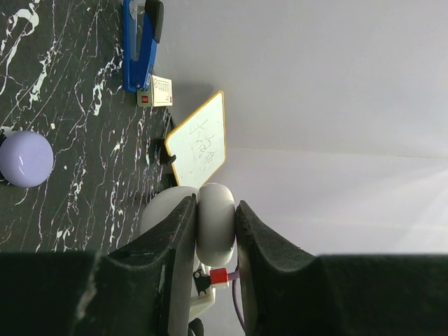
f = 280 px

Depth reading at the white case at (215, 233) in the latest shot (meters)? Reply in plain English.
The camera's distance to the white case at (215, 233) in the latest shot comes out to 0.130 m.
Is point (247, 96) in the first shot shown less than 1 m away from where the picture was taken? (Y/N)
Y.
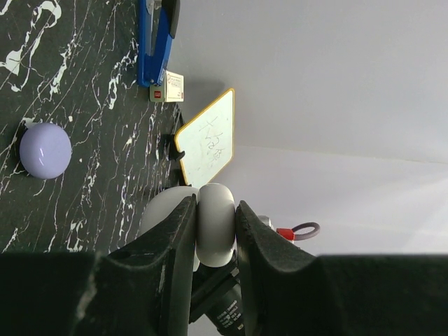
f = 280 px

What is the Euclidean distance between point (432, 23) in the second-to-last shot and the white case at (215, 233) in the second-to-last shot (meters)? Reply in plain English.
The distance separating point (432, 23) in the second-to-last shot and the white case at (215, 233) in the second-to-last shot is roughly 0.594 m.
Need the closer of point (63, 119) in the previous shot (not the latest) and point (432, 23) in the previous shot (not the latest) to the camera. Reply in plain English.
Of point (63, 119) in the previous shot (not the latest) and point (432, 23) in the previous shot (not the latest), the camera is closer to point (63, 119) in the previous shot (not the latest).
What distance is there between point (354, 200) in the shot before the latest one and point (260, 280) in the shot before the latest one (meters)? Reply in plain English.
The distance separating point (354, 200) in the shot before the latest one and point (260, 280) in the shot before the latest one is roughly 0.903 m.
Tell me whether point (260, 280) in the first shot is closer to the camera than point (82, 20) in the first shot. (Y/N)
Y.
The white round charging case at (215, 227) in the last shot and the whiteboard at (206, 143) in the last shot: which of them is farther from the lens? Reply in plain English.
Measured from the camera, the farther of the white round charging case at (215, 227) in the last shot and the whiteboard at (206, 143) in the last shot is the whiteboard.
